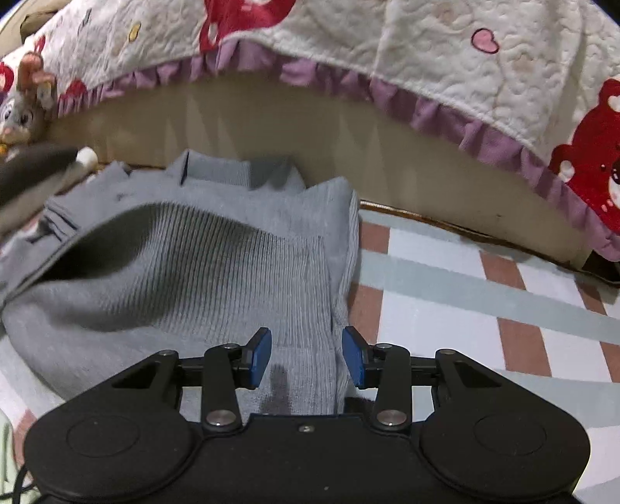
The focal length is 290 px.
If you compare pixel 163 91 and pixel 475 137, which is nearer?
pixel 475 137

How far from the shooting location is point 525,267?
0.337 meters

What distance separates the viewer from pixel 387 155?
0.381m

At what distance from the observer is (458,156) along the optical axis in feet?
1.117

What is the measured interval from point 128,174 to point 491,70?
621mm

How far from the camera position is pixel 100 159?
57.4cm

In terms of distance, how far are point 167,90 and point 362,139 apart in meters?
0.372

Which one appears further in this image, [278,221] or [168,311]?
[278,221]

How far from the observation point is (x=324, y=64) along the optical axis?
318 millimetres

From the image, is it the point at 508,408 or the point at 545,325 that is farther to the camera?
the point at 545,325

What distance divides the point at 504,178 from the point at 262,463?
443 mm

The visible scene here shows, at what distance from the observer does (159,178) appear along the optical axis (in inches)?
17.88

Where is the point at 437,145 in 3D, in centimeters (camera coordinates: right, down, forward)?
(18.3, -17.2, 34.3)

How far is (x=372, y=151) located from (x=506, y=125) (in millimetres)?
197

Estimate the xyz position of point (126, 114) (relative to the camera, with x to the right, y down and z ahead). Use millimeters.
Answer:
(-391, -337, 470)

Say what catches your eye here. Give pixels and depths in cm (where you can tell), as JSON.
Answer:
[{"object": "plush toy", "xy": [19, 113]}, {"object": "white quilt", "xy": [446, 58], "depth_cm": 25.2}]

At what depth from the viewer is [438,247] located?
0.356m

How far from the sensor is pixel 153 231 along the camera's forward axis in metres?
0.229
